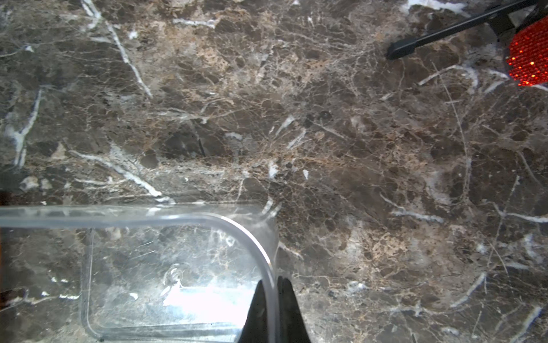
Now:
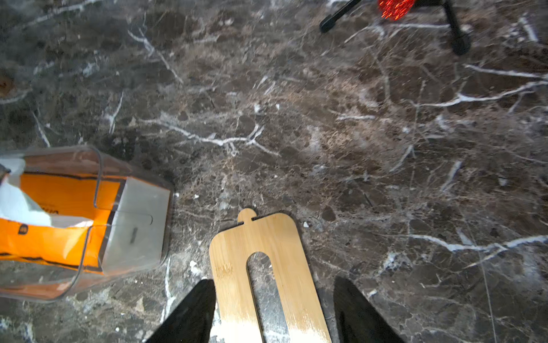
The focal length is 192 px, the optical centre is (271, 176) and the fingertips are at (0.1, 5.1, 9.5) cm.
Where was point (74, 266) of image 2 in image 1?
out of view
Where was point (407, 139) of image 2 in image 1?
[481, 262]
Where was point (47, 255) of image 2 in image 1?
out of view
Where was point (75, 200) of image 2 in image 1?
out of view
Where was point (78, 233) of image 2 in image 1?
out of view
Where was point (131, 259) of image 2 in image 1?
out of view
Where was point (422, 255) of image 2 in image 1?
out of view
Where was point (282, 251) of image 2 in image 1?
out of view
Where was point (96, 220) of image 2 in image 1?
out of view
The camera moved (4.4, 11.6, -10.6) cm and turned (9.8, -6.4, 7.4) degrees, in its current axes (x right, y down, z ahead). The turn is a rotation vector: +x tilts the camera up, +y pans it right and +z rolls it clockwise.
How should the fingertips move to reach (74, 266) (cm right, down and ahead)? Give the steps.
Same point in image 1: out of view, so can't triangulate
Depth by eye ~ 17.4 cm
Right of the camera ~ -17.9 cm
Down from the camera ~ 7.6 cm
From the fingertips = (right, down, depth) - fingertips = (-17.9, 7.6, 17.4) - (0.1, 5.1, 9.5) = (-18.0, 2.5, 7.9) cm
Between the fingers? no
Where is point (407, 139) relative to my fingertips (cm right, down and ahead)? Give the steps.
Same point in image 1: (481, 262)
Lens distortion: small
Without the rotation = (481, 262) rotated by (-9.8, 6.4, -7.4) degrees = (575, 285)
Disparity in x = 575 - 407 = 168 px
Pixels from centre = 575 - 271 = 304 px
Depth = (focal length * move right - pixels from centre * move ahead) / disparity = (192 * 4.4 - 304 * (-10.6)) / 168 = (844.8 - (-3222.4)) / 168 = 4067.2 / 168 = 24.2 cm
Right of the camera ~ 17.2 cm
Down from the camera ~ -4.4 cm
From the fingertips = (right, down, depth) - fingertips = (17.2, -4.4, 24.2) - (0.1, 5.1, 9.5) = (17.1, -9.5, 14.7) cm
Between the fingers? no
